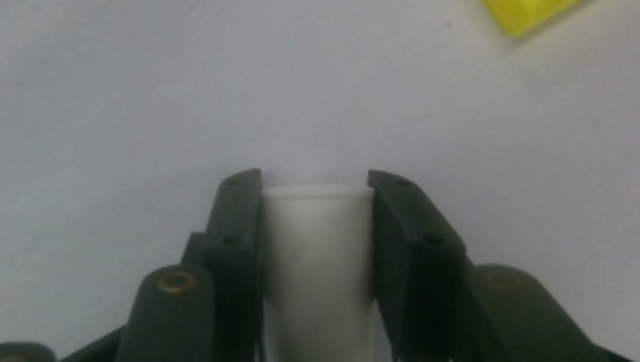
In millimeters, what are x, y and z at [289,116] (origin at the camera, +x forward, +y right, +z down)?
(115, -8, -16)

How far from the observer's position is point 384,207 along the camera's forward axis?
0.272ft

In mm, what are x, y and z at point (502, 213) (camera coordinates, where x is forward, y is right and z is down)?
(120, 45, 8)

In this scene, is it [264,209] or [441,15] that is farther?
[441,15]

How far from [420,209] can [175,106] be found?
0.065 m

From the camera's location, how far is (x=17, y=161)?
0.104 meters

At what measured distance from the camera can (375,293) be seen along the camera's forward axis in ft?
0.278

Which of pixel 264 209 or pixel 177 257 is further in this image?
pixel 177 257

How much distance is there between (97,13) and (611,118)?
135 mm

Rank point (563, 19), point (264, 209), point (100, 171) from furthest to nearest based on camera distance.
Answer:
point (563, 19) > point (100, 171) > point (264, 209)

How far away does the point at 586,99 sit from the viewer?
0.414 ft

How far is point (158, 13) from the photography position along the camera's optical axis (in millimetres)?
112

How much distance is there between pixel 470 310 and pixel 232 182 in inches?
2.30

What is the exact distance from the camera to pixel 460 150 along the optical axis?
120 millimetres

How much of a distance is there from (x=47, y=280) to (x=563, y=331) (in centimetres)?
10.4

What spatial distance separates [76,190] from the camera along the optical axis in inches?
4.14

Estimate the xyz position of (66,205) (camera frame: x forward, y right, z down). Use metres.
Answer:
(0.105, -0.061, 0.006)

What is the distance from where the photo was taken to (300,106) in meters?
0.115

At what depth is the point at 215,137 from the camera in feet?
0.365

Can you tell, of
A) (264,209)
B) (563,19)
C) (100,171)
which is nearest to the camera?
(264,209)

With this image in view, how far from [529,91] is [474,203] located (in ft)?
0.108
